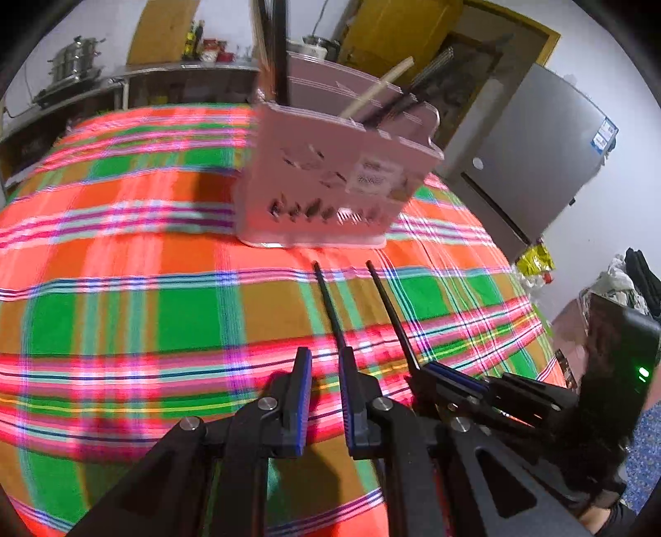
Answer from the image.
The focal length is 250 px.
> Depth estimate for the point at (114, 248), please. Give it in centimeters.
Around 13.8cm.
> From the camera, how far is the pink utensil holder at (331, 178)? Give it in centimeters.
Around 16.5cm.
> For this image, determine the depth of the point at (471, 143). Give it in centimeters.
Around 220.6cm.
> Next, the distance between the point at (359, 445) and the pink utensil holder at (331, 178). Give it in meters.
Around 0.159m.
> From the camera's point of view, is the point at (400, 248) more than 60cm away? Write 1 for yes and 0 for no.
0
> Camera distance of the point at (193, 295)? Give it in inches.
Around 5.9in.
